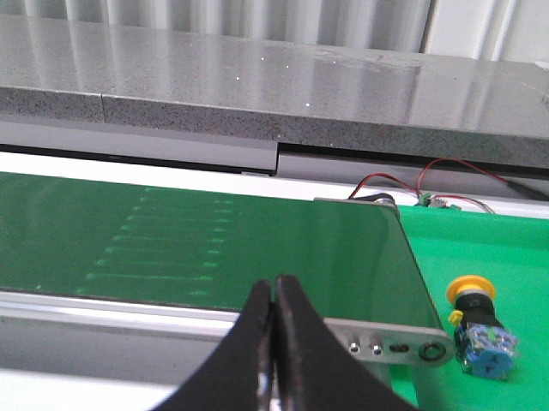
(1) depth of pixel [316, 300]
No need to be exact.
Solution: Looks like 0.27 m.
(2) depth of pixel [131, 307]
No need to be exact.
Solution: Looks like 0.26 m.
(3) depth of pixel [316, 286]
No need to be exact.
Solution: Looks like 0.29 m.
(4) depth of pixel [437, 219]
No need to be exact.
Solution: Looks like 0.46 m.
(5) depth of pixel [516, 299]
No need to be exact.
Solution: Looks like 0.39 m.
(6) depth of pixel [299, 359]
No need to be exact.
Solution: Looks like 0.07 m.
